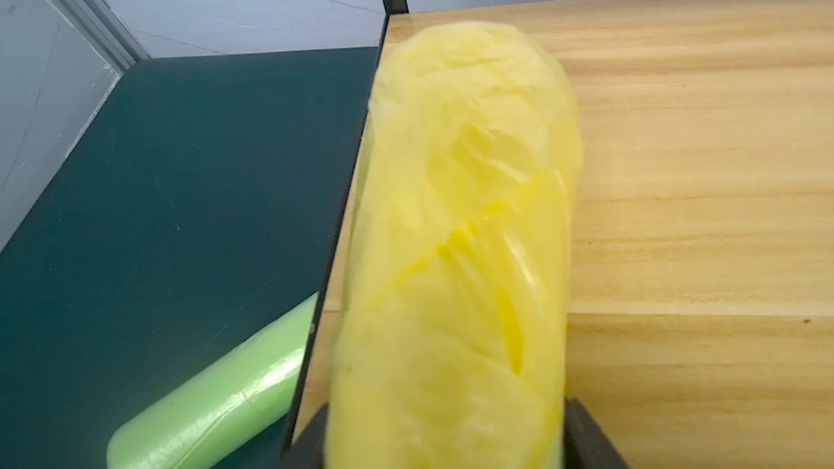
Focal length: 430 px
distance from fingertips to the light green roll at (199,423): 24.0 cm
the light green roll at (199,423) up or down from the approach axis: down
